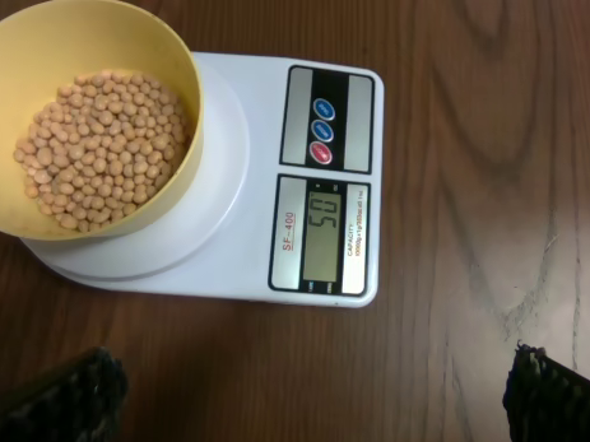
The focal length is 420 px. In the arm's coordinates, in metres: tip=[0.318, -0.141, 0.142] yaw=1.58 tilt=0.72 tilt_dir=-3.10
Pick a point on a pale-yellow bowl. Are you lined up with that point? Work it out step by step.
Pale-yellow bowl: at (68, 121)
Where the gripper would land if lowered straight down: (322, 354)
Gap right in the image ≈ -0.138 m
Gap up in the image ≈ 0.120 m
Image right, in the arm's axes = (cos(yaw), sin(yaw)) = (cos(1.58), sin(1.58)) = (-0.009, 1.000)
Image up, in the arm's axes = (-sin(yaw), cos(yaw)) = (-1.000, -0.009)
Move = gap right * image right + gap up * image up = -0.138 * (-0.009, 1.000) + 0.120 * (-1.000, -0.009) = (-0.119, -0.139) m
Target = tip + move = (0.318, -0.141) + (-0.119, -0.139) = (0.199, -0.280) m
Length of the move = sqrt((-0.119)^2 + (-0.139)^2) = 0.183 m
Lined up (within 0.02 m)? 0.183 >= 0.02, so no
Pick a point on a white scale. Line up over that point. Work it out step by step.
White scale: at (292, 180)
Where the gripper would land if lowered straight down: (322, 354)
Gap right in the image ≈ -0.018 m
Gap up in the image ≈ 0.099 m
Image right, in the arm's axes = (cos(yaw), sin(yaw)) = (cos(1.58), sin(1.58)) = (-0.009, 1.000)
Image up, in the arm's axes = (-sin(yaw), cos(yaw)) = (-1.000, -0.009)
Move = gap right * image right + gap up * image up = -0.018 * (-0.009, 1.000) + 0.099 * (-1.000, -0.009) = (-0.099, -0.019) m
Target = tip + move = (0.318, -0.141) + (-0.099, -0.019) = (0.219, -0.160) m
Length of the move = sqrt((-0.099)^2 + (-0.019)^2) = 0.101 m
Lined up to begin with (within 0.02 m)? 0.101 >= 0.02, so no
